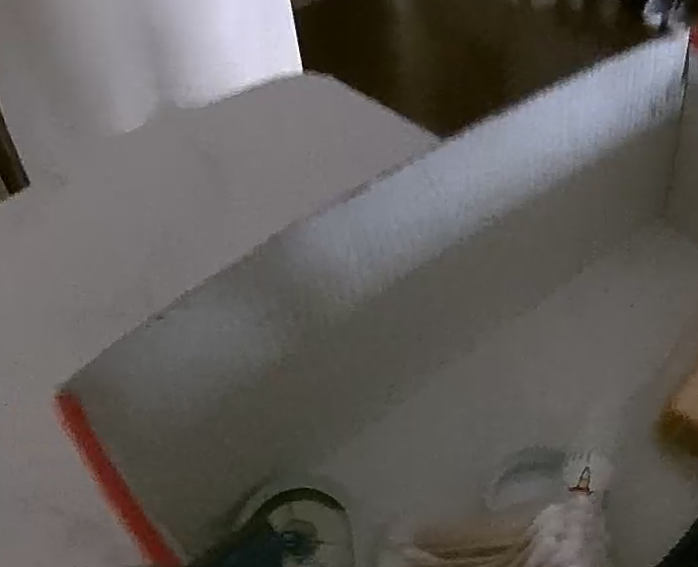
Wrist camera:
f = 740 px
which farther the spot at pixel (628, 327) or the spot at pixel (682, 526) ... the spot at pixel (628, 327)
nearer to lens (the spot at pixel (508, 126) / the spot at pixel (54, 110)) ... the spot at pixel (508, 126)
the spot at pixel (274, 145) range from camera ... 43.7 cm
